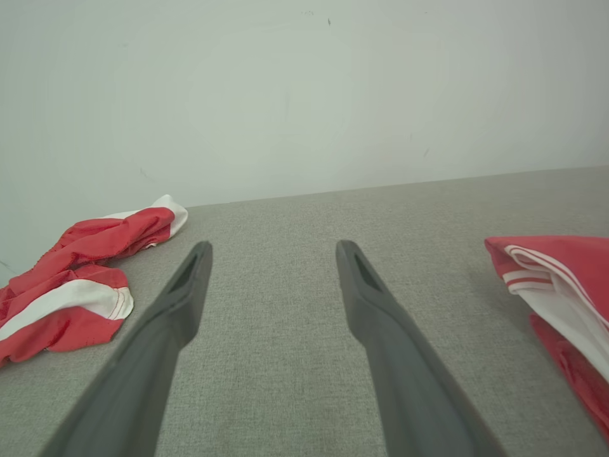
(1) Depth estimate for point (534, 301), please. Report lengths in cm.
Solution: About 22.1 cm from the camera.
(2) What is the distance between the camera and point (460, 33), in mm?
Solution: Approximately 566 mm.
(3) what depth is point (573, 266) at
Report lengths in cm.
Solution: I'd estimate 21.4 cm.
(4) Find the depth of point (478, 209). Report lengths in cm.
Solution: The camera is 38.5 cm from point (478, 209).
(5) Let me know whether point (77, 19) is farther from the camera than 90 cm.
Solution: No
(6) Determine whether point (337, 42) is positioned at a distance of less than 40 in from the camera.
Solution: Yes
